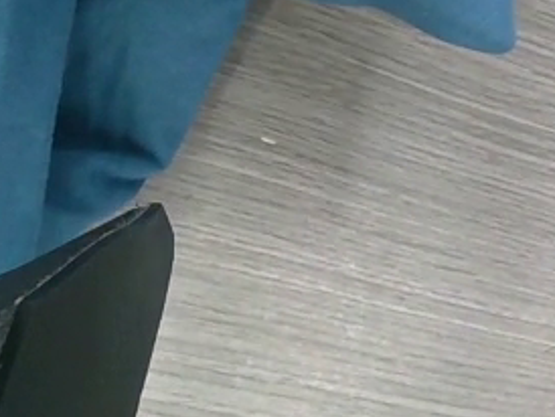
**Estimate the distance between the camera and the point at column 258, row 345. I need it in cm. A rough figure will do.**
~26 cm

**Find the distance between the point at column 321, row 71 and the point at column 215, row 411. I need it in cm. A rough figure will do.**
~11 cm

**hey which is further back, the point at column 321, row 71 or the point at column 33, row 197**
The point at column 321, row 71

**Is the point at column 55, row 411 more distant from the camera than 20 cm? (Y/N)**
N

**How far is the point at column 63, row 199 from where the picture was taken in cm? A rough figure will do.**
~22 cm

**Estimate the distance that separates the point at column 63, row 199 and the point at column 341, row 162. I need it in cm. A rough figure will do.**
~9 cm

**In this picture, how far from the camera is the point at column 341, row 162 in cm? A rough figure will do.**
~26 cm

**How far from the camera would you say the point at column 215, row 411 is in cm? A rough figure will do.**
~27 cm

